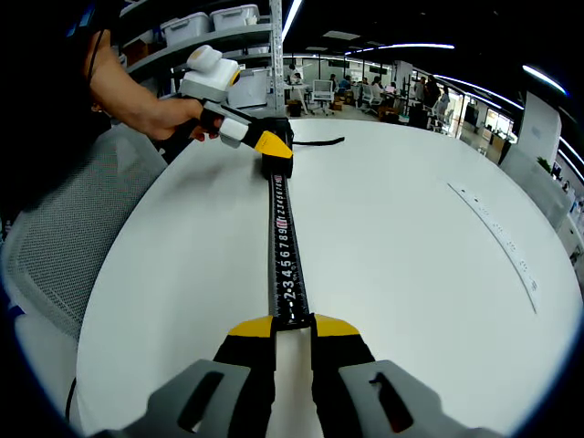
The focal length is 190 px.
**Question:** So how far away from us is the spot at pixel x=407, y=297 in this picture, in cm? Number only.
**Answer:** 13.9

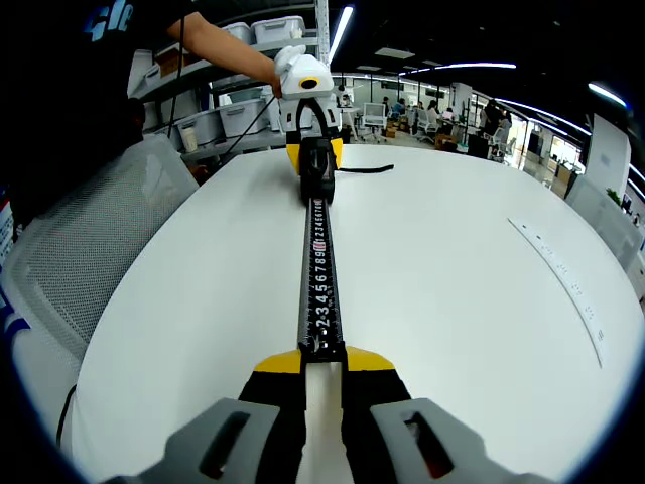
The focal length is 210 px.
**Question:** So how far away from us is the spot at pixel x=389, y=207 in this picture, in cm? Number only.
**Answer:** 27.9

